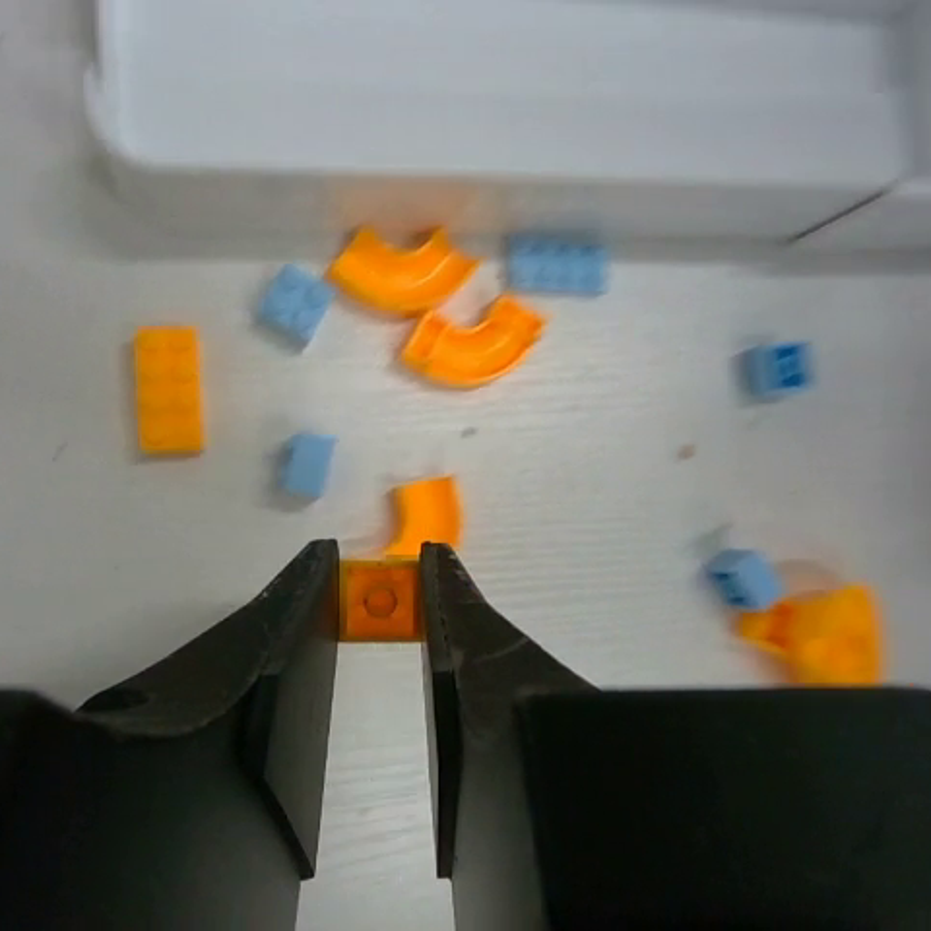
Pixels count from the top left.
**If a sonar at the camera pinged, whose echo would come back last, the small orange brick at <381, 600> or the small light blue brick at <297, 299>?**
the small light blue brick

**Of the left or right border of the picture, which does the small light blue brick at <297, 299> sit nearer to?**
left

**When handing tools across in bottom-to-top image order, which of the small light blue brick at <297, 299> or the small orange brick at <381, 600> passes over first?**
the small orange brick

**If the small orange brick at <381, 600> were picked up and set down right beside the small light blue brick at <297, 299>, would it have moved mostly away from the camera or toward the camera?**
away from the camera

